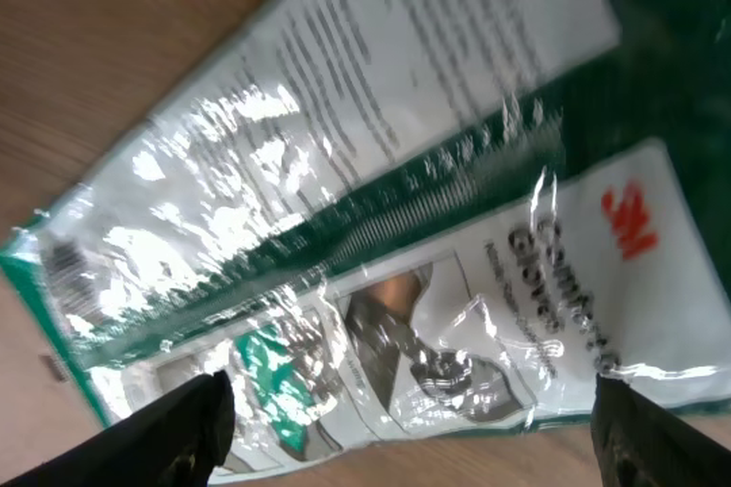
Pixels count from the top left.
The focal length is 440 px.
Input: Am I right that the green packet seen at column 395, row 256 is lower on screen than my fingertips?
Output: No.
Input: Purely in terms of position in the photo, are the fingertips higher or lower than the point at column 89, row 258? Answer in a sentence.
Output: In the photo, the fingertips appear lower than the point at column 89, row 258.
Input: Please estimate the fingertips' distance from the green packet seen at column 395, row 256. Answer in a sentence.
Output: From the fingertips, the distance to the green packet seen at column 395, row 256 comes to 1.8 in.
